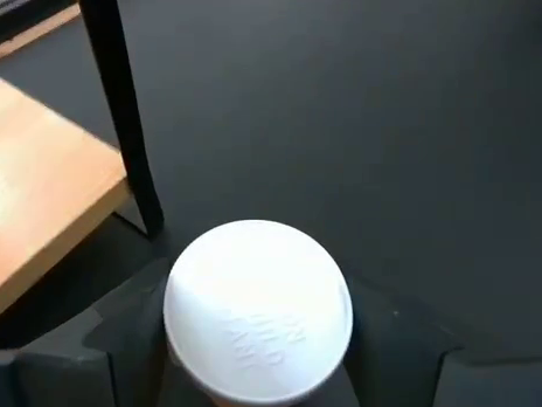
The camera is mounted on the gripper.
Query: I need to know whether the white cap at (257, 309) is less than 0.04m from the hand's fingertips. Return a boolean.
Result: true
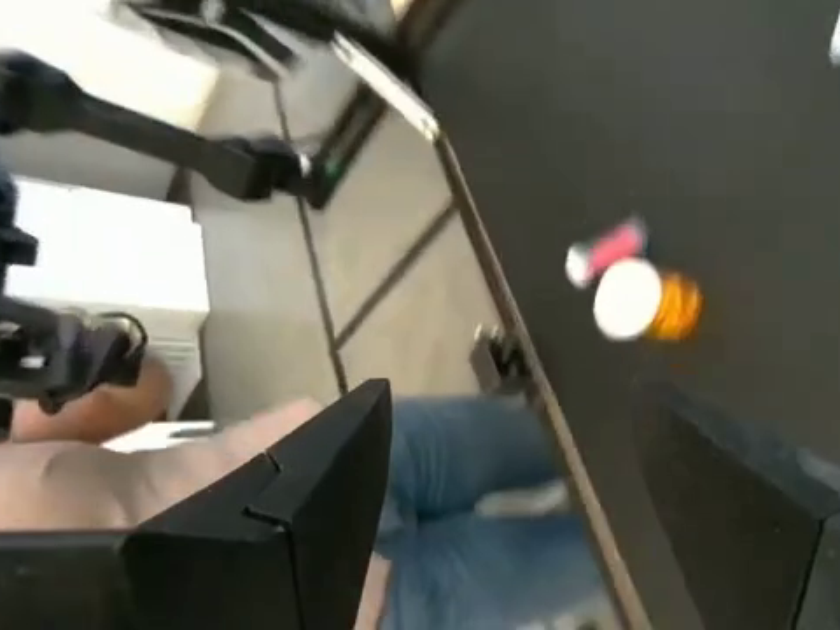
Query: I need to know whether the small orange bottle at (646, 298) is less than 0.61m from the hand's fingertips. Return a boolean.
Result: true
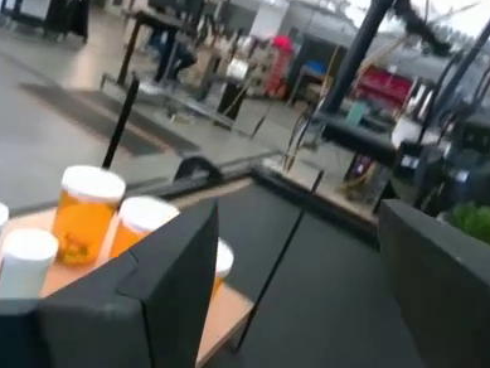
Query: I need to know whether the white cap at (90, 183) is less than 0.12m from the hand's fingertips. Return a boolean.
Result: false
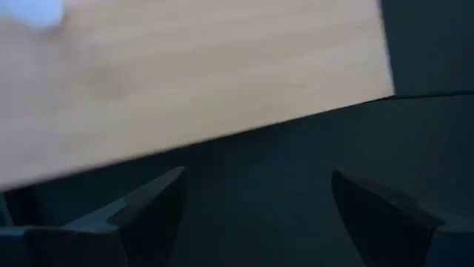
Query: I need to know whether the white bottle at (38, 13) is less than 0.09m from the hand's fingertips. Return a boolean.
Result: false
